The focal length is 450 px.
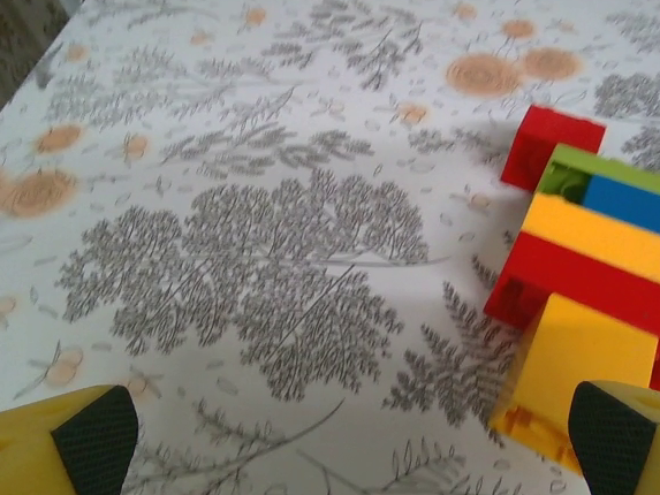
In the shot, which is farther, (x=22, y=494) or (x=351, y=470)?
(x=351, y=470)

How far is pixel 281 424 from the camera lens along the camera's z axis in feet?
0.502

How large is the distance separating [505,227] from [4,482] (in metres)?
0.181

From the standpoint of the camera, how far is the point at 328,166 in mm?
218

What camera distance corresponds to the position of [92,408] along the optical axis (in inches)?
3.23

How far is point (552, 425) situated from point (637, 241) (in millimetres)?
68

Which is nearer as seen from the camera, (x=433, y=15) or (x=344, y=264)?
(x=344, y=264)

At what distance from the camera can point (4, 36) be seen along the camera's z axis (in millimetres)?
337

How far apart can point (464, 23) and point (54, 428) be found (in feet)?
0.985

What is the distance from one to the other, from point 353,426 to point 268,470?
0.030 metres

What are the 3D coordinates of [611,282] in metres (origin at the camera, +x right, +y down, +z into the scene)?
(0.089, 0.011, 0.139)

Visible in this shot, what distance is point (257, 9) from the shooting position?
30.6 centimetres

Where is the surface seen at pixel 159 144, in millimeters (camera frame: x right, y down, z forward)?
(-89, -54, 235)

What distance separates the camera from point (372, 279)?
0.182 meters

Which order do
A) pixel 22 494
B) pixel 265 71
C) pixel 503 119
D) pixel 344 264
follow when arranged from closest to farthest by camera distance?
pixel 22 494 < pixel 344 264 < pixel 503 119 < pixel 265 71

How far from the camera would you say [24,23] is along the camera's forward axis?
0.356m

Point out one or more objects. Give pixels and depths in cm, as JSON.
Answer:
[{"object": "lego", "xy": [604, 275], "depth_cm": 14.1}, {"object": "flowery table", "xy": [258, 195], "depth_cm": 21.1}]

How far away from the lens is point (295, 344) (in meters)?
0.168
